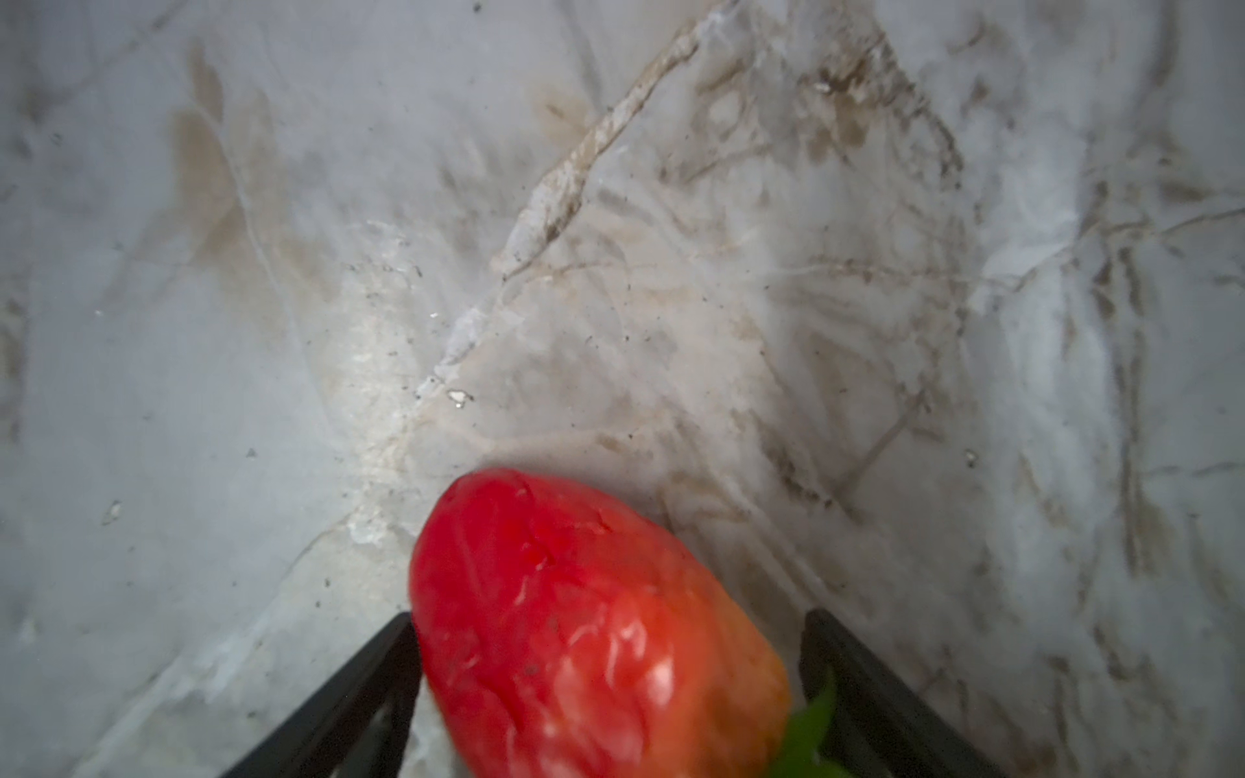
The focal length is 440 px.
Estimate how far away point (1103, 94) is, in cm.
10.7
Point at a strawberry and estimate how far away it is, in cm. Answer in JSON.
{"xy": [598, 666], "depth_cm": 6.3}
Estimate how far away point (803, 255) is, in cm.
10.5
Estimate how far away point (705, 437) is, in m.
0.10
